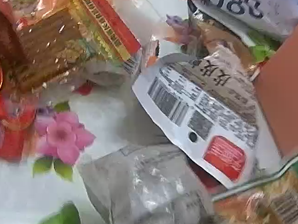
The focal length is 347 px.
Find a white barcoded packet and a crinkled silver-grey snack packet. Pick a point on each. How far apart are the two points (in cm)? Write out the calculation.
White barcoded packet: pixel (200, 99), depth ≈ 25.2 cm
Crinkled silver-grey snack packet: pixel (154, 198), depth ≈ 14.5 cm
Gap across the image ≈ 6.8 cm
Depth gap = 25.2 − 14.5 = 10.7 cm
Straight-line distance = √(gap across the image² + depth gap²) = √(6.8² + 10.7²) = 12.7 cm
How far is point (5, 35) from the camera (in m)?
0.191
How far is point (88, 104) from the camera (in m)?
0.236
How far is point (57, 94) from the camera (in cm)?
21.3
